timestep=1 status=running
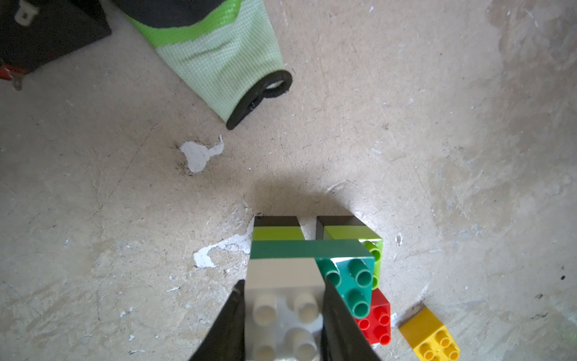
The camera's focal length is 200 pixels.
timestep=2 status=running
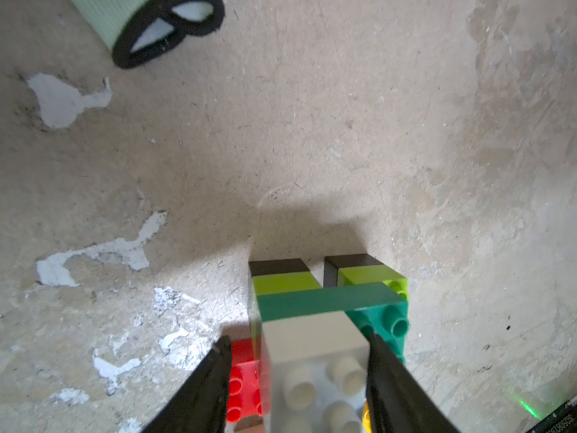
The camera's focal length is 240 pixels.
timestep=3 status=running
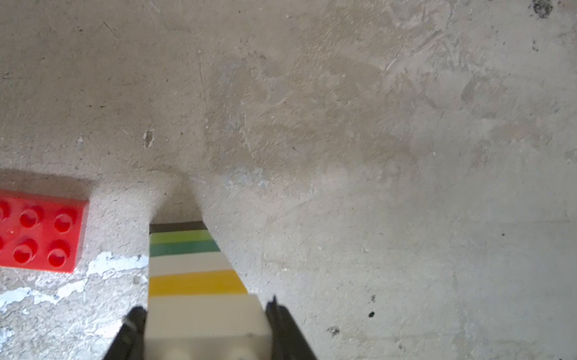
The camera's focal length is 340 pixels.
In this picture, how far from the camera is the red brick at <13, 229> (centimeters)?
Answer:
14.5 cm
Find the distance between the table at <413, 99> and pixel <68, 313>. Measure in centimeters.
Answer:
24.8 cm
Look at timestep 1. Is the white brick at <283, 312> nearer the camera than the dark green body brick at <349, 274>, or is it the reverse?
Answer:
the white brick
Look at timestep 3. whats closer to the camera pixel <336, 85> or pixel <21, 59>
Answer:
pixel <21, 59>
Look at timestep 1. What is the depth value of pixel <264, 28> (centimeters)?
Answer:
12.6 cm
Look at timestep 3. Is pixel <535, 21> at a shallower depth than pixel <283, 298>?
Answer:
no
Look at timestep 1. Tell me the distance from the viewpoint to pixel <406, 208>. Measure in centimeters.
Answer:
16.5 cm
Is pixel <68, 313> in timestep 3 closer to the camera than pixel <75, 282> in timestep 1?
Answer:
no
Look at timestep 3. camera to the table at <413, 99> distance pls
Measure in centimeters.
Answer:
25.1 cm
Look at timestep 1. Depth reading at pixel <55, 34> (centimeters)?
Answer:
10.6 cm
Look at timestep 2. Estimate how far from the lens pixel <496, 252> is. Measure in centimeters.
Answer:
19.2 cm
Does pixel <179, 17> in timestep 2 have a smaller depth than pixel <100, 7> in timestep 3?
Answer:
yes
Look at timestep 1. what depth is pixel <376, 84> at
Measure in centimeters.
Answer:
14.8 cm
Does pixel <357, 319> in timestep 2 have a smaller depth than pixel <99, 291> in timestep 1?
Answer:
yes
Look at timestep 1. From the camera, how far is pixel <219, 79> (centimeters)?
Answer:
11.9 cm
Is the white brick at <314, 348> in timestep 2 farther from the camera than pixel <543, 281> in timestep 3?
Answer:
no
